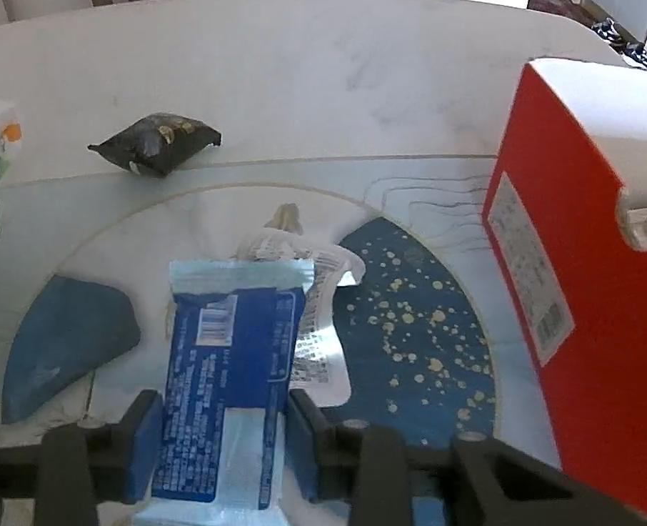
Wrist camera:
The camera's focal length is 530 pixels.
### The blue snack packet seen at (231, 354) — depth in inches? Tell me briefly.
4.8 inches, roughly.

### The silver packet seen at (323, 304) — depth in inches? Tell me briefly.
8.7 inches, roughly.

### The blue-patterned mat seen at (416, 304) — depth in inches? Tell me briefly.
10.0 inches, roughly.

